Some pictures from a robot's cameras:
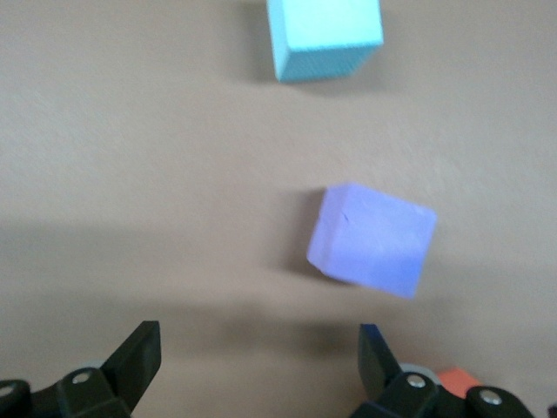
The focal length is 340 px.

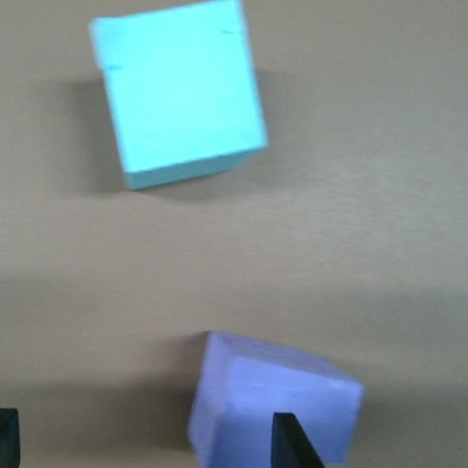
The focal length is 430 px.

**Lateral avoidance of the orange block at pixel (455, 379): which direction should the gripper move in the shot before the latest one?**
left

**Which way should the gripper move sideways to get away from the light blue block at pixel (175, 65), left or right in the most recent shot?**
left

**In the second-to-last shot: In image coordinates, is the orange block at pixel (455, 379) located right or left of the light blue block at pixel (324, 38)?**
right

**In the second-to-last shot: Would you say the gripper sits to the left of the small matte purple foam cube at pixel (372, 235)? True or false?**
true

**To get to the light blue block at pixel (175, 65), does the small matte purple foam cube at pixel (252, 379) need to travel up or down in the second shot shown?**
up

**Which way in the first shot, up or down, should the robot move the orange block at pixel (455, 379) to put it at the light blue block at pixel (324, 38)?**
up

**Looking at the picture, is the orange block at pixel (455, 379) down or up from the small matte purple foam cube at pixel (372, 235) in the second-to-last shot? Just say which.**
down

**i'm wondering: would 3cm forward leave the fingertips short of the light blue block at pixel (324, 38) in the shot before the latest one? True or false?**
true

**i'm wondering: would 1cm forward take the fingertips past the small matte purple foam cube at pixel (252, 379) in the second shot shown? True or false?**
false

